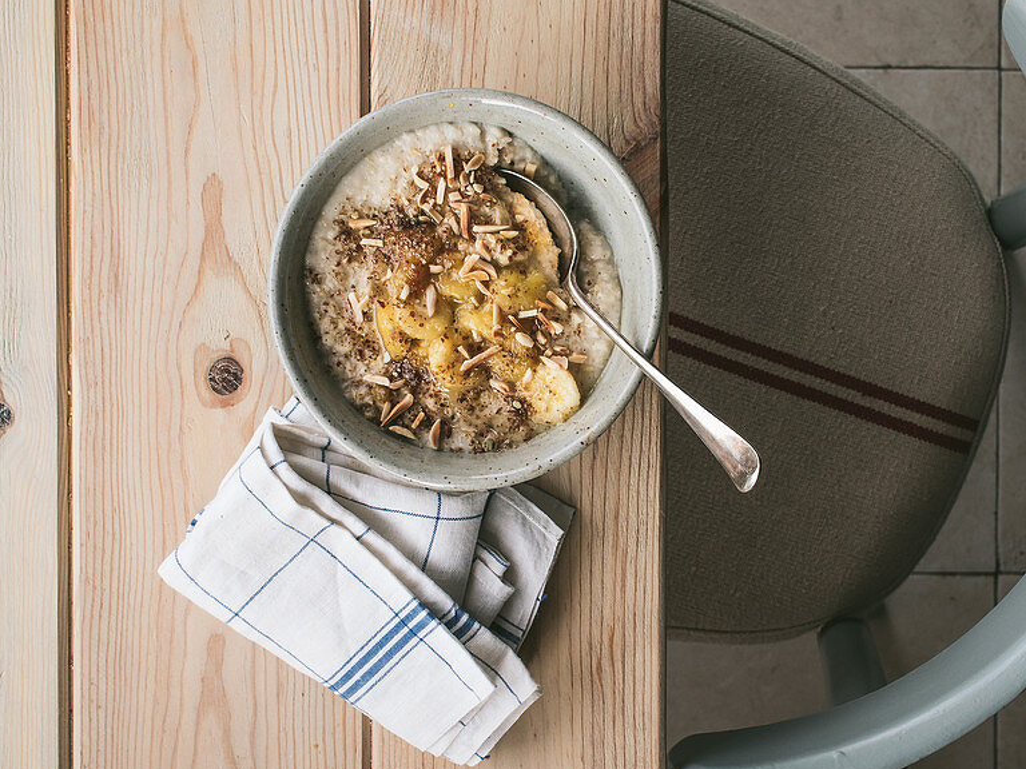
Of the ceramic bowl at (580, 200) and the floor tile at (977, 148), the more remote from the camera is the floor tile.
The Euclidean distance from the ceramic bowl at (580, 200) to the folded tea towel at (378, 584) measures eighteen centimetres.
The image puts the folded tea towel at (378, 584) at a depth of fifty-nine centimetres.
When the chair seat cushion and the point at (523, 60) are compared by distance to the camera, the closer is the point at (523, 60).
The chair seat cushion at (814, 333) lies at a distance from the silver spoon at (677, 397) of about twenty-nine centimetres.
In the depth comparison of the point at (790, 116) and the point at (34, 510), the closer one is the point at (34, 510).
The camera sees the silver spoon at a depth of fifty-six centimetres.
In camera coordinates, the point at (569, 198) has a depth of fifty-six centimetres.
